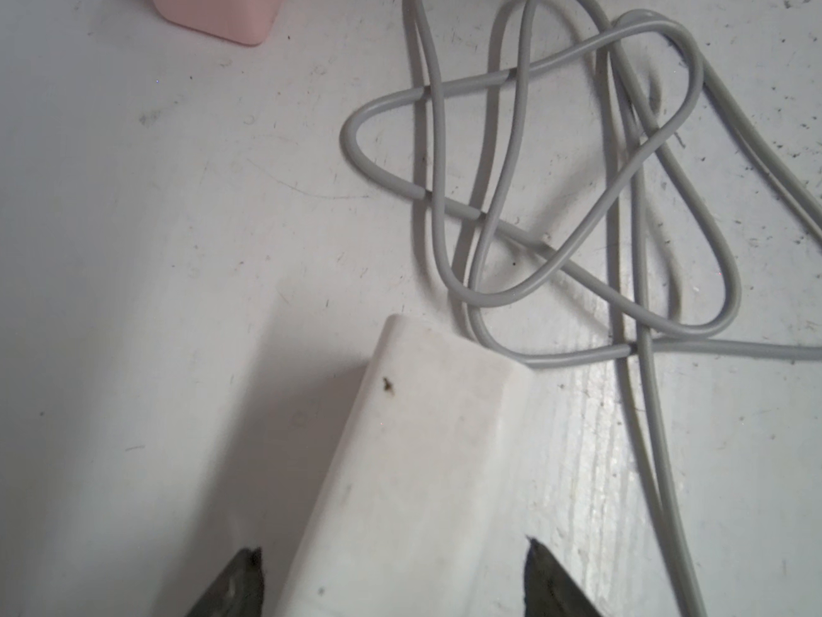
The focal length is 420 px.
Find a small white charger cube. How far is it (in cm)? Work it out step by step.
Position in the image: (373, 602)
Opposite edges: (323, 485), (485, 540)
Span in the image = sqrt((485 - 323)^2 + (540 - 485)^2) = 171 px
Physical span ≈ 3.1 cm
Distance = focal length * physical span / span in the image = 420 * 3.1 / 171 = 7.6 cm
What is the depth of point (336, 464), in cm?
8.0
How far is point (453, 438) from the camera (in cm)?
7.9
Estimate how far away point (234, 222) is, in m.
0.139
